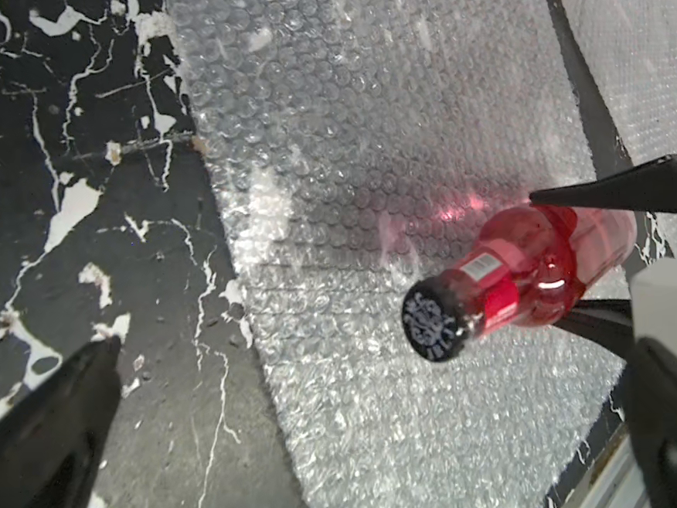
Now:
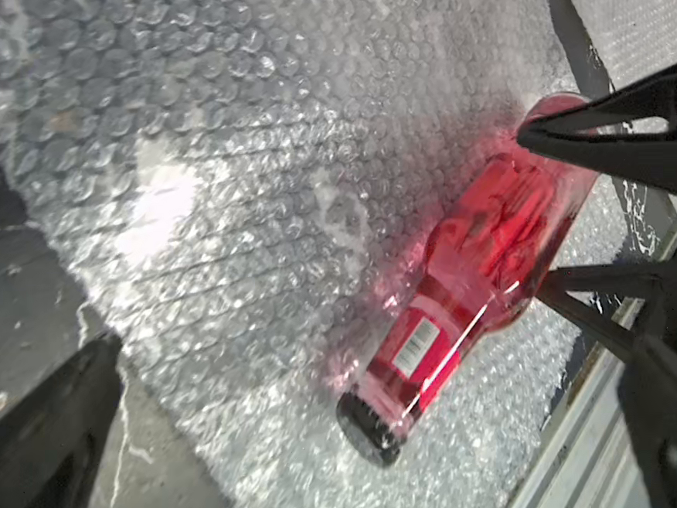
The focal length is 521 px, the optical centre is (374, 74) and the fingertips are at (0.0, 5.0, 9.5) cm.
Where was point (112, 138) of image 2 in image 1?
[235, 163]
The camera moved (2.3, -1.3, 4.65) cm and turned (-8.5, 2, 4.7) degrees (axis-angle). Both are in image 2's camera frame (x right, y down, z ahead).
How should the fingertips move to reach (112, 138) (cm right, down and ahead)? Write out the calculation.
Same point in image 1: (235, 163)
Lens distortion: small
Corrected for the turn = (235, 163) rotated by (8.5, -2, -4.7) degrees = (222, 97)
Shift in x = 222 - 112 = 110 px
Pixels from centre = 222 - 374 = -152 px
Depth = (focal length * move right - pixels from centre * move ahead) / shift = (521 * 2.3 - (-152) * 4.65) / 110 = (1198.3 - (-706.8)) / 110 = 1905.1 / 110 = 17.3 cm
Right of the camera = (x - centre x) * depth / focal length = (112 - 374) * 17.3 / 521 = -8.7 cm
Down from the camera = (y - centre y) * depth / focal length = (138 - 74) * 17.3 / 521 = 2.1 cm
From the fingertips = (right, down, depth) - fingertips = (-8.7, 2.1, 17.3) - (0.0, 5.0, 9.5) = (-8.7, -2.9, 7.8) cm
Between the fingers? no
